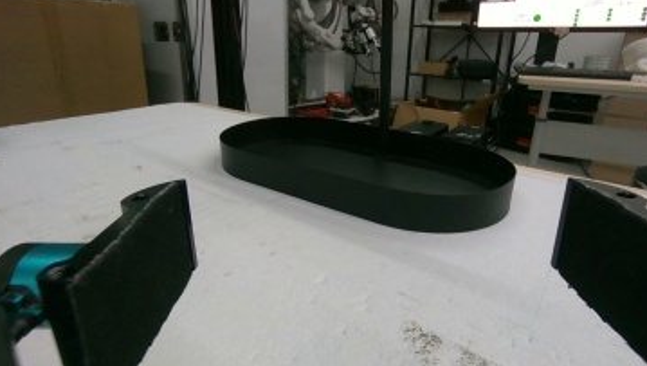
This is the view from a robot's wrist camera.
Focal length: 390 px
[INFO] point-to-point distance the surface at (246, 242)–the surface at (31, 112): 6.2 ft
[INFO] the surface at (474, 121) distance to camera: 8.7 ft
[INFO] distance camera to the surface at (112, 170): 1.3 ft
